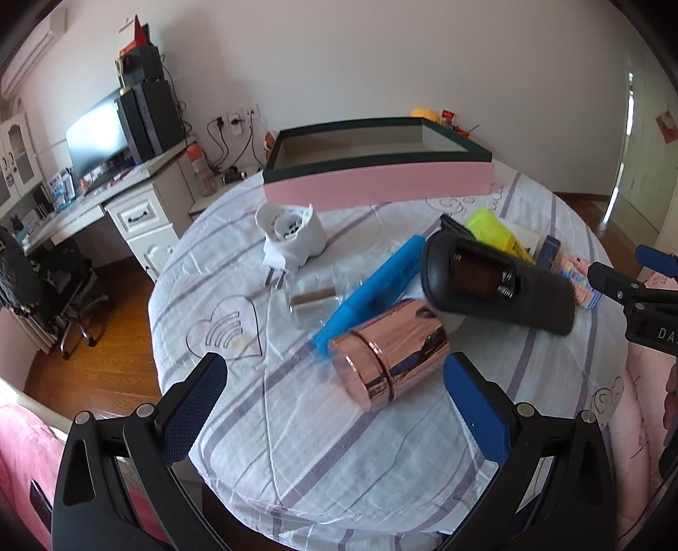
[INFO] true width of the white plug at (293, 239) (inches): 2.0
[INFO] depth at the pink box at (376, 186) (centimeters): 27.8
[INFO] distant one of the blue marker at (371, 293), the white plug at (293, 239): white plug
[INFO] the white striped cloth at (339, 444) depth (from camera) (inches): 4.7
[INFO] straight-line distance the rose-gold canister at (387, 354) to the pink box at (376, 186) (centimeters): 21.4
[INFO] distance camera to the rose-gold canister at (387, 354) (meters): 0.117
